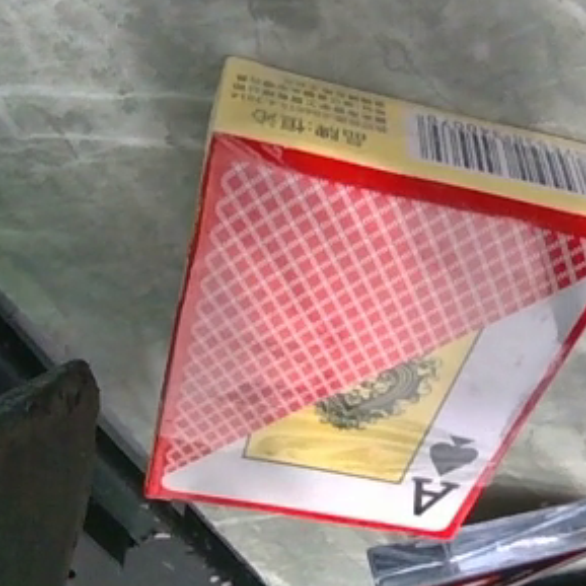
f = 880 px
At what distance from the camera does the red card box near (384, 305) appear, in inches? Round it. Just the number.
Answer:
5
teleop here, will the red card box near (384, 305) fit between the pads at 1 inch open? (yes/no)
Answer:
No
